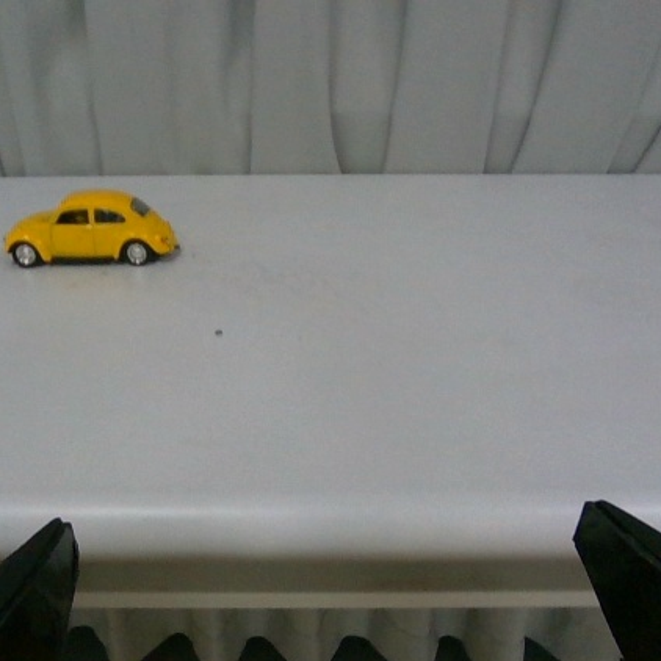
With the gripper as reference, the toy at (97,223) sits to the left.
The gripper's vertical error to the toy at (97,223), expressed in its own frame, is 0.057 m down.
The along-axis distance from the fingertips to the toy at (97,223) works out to 0.378 m.
